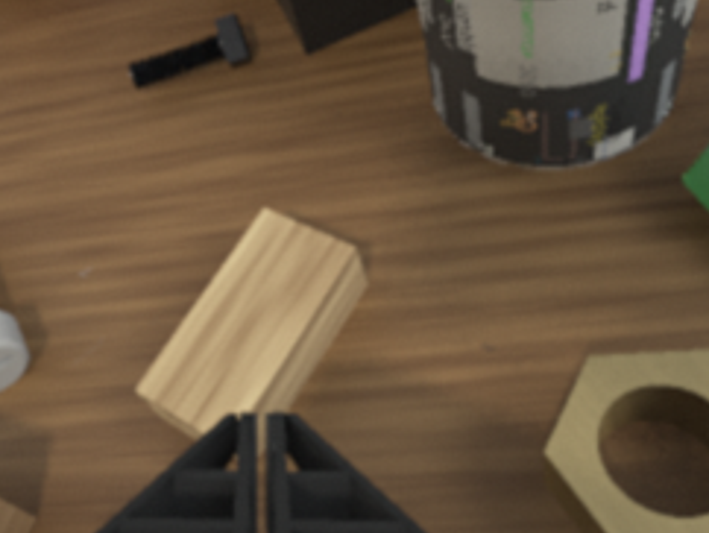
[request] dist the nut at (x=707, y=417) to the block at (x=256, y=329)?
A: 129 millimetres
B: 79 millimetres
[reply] B: 79 millimetres
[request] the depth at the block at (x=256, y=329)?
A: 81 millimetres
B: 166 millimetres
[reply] B: 166 millimetres
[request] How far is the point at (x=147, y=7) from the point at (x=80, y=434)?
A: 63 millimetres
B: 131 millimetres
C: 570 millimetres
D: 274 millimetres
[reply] B: 131 millimetres
